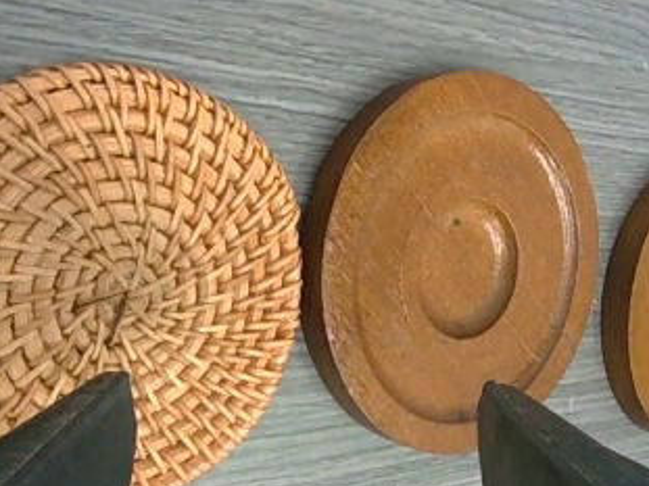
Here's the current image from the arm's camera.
Input: In terms of distance to the camera, which is greater: the spot at (147, 186) or the spot at (414, 407)?
Output: the spot at (414, 407)
Input: Let me know the depth of the spot at (122, 90).
Output: 0.175 m
Input: Give the depth of the spot at (608, 282) relative to the camera.
Output: 0.284 m
